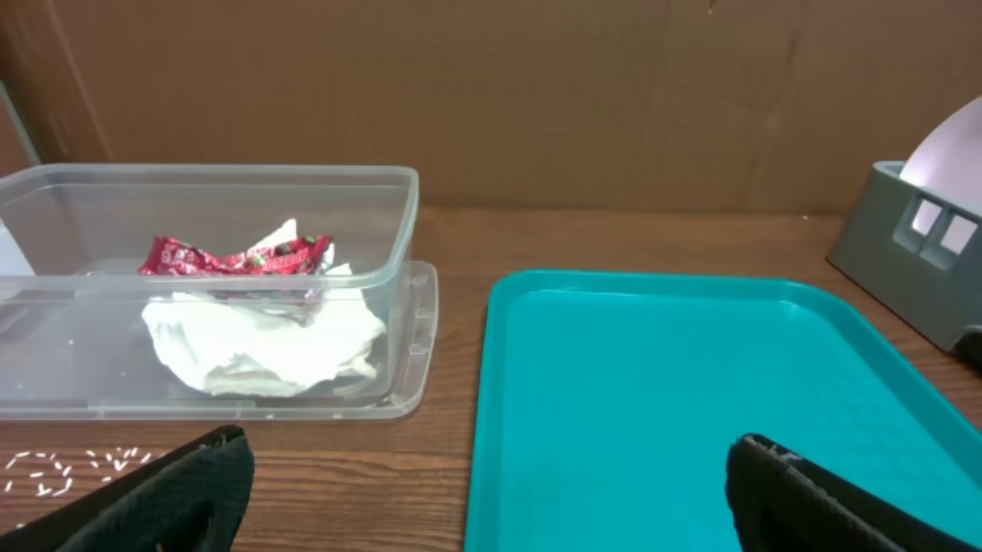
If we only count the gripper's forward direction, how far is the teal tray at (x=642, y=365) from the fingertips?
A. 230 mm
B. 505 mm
A. 230 mm
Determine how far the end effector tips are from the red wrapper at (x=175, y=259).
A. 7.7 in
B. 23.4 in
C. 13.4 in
C. 13.4 in
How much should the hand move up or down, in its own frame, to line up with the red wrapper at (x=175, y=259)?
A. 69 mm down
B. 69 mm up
A. 69 mm down
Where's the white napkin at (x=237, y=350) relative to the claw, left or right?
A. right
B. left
B. left
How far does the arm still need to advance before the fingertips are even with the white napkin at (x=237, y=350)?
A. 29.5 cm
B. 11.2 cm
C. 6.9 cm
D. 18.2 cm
D. 18.2 cm
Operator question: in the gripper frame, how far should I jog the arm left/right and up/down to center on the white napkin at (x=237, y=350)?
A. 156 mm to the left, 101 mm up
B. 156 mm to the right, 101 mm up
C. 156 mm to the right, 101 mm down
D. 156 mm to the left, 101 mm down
D. 156 mm to the left, 101 mm down
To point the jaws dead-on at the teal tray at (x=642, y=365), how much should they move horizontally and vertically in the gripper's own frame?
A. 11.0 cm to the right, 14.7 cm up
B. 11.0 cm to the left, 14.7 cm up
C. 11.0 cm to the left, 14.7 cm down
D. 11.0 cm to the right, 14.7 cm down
D. 11.0 cm to the right, 14.7 cm down
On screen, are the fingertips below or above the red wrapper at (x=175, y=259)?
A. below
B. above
A. below
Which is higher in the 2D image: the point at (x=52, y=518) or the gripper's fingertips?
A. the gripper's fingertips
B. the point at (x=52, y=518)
A. the gripper's fingertips
